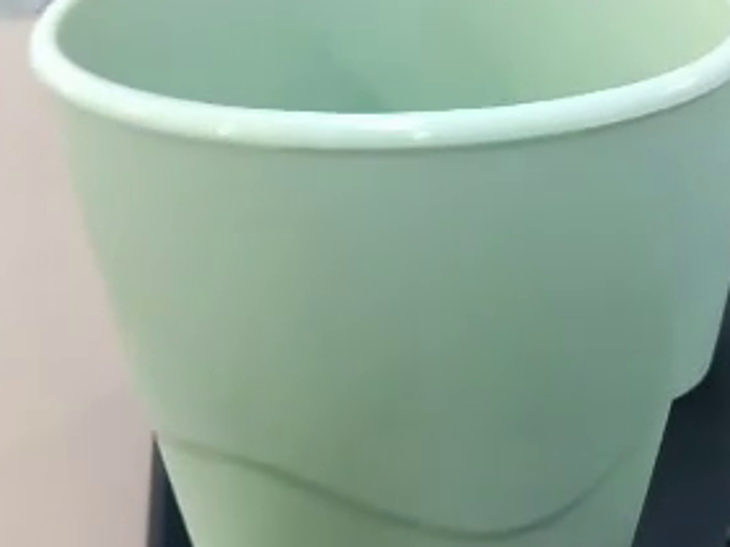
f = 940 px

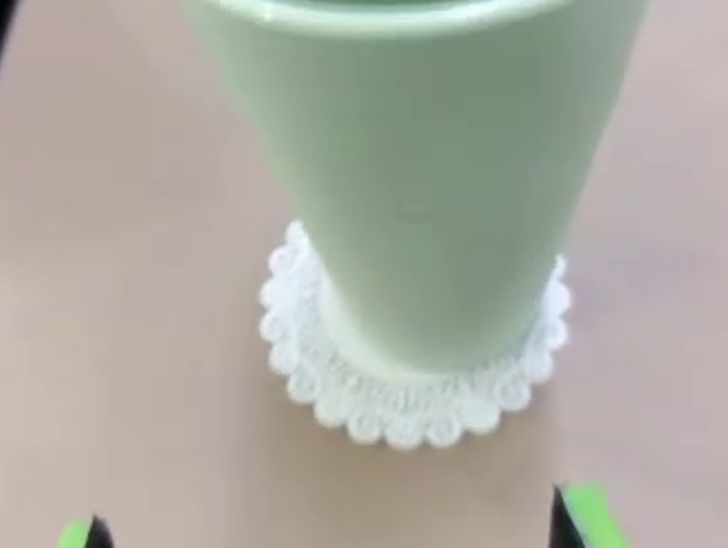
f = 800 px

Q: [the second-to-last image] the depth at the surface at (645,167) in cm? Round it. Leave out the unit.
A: 7
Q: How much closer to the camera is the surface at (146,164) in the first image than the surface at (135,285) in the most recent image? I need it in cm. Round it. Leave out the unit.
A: 20
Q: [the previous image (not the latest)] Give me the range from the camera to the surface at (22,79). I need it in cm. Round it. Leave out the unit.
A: 57
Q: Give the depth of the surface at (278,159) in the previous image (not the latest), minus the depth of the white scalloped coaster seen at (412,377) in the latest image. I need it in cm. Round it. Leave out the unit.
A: -18
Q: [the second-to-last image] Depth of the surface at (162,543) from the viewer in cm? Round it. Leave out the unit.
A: 23
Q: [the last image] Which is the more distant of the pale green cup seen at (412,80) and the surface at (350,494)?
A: surface at (350,494)
